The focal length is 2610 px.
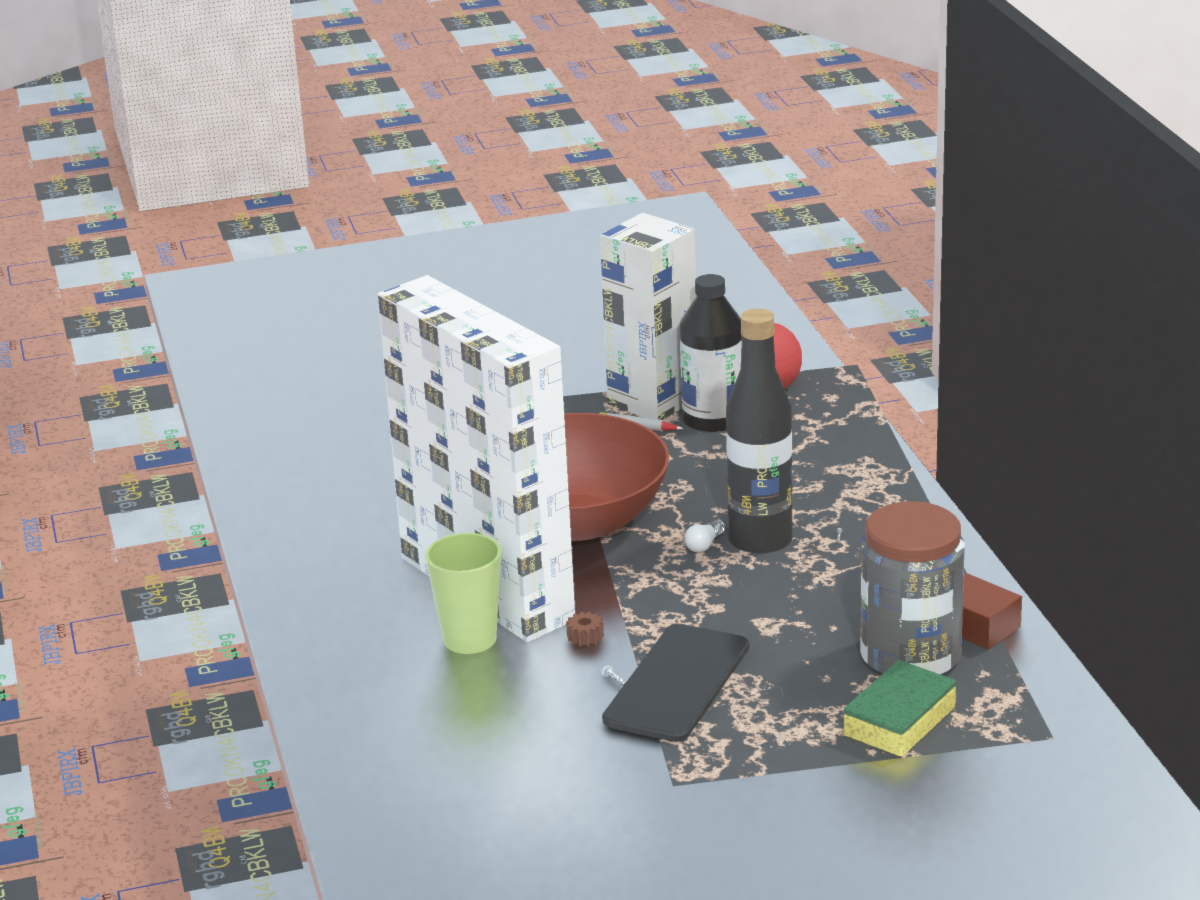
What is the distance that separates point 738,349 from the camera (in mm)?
2603

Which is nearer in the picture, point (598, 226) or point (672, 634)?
point (672, 634)

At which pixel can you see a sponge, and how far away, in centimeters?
[899,707], 214.7 centimeters

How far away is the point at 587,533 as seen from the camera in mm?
2417

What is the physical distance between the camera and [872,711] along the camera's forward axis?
2.14 meters

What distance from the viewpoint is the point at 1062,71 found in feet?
9.35

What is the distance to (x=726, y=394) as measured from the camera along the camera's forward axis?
2.62 metres

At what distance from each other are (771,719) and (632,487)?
1.273 ft

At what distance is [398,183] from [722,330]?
272.0cm

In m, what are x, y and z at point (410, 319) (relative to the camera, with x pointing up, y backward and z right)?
(0.114, -2.279, -0.166)

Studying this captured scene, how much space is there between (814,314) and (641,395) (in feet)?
6.58

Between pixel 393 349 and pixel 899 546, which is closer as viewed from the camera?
pixel 899 546

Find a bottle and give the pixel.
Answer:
(709, 355)

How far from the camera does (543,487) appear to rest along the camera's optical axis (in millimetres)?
2251

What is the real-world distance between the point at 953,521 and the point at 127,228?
3.17 meters

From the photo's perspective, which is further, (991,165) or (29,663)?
(29,663)

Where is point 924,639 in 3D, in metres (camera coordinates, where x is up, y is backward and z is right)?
(-0.160, -2.204, 0.274)

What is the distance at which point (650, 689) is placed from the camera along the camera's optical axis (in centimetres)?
222.1

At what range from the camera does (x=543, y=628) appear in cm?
231.4
